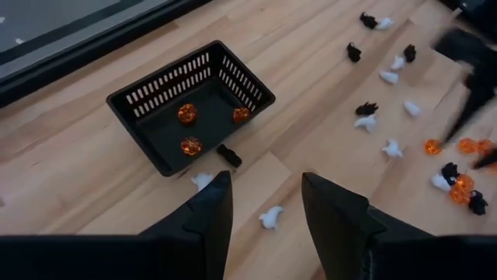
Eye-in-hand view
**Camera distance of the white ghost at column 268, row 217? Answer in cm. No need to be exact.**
about 29 centimeters

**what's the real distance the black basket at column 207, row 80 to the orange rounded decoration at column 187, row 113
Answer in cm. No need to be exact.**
about 6 centimeters

